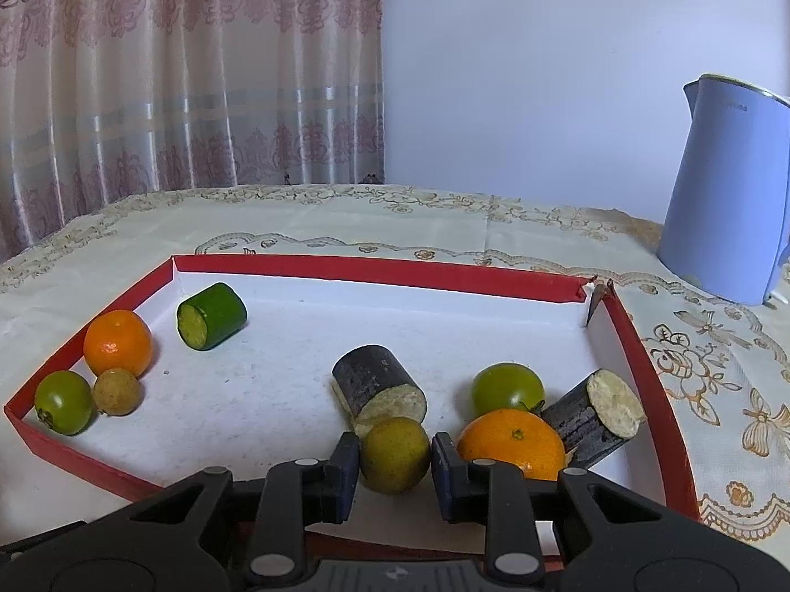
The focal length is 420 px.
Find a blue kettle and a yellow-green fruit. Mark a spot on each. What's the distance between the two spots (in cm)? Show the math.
Blue kettle: at (728, 242), depth ≈ 30.7 cm
Yellow-green fruit: at (394, 463), depth ≈ 12.1 cm
Offset across the image ≈ 35.8 cm
Depth offset = 30.7 − 12.1 = 18.6 cm
Total distance = √(offset across the image² + depth offset²) = √(35.8² + 18.6²) = 40.3 cm
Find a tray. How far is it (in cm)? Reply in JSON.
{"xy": [252, 403], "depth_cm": 20.3}
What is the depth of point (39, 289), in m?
0.327
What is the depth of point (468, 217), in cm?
45.7
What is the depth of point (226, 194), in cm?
57.9
